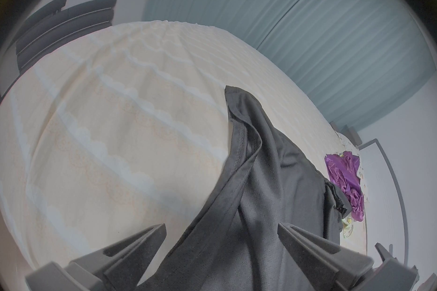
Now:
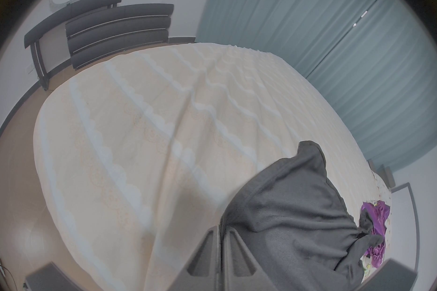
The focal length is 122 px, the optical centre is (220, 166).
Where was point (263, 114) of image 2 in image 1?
[167, 63]
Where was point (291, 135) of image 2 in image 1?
[204, 79]
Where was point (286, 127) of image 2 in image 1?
[199, 72]
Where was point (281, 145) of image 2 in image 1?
[183, 84]
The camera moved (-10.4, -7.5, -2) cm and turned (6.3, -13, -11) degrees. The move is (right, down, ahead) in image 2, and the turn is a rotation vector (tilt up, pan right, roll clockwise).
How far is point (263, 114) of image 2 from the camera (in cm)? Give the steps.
Same point in image 1: (167, 63)
Lens distortion: too large to triangulate
Depth by eye ≈ 22.3 cm
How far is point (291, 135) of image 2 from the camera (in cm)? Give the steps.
Same point in image 1: (204, 79)
Lens distortion: too large to triangulate
Depth by eye ≈ 23.2 cm
